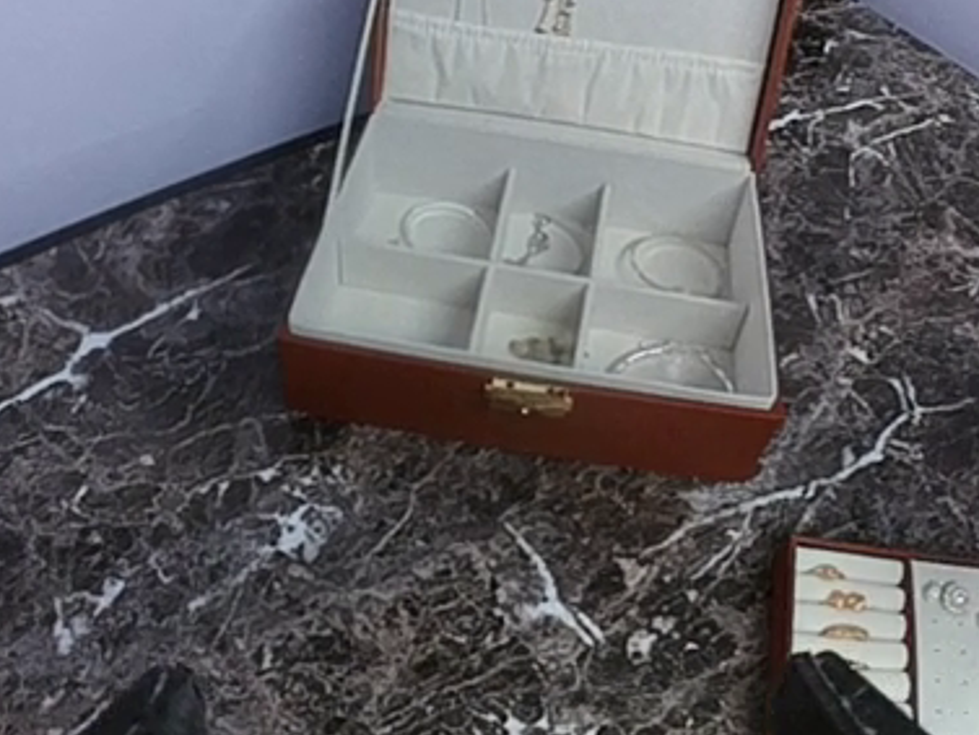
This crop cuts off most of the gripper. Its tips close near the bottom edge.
tcp to the brown box seen at (538, 268) along the approach axis, how far
Give it in cm. -> 39.4
Would you say the brown box seen at (538, 268) is left or right of the gripper? -> right
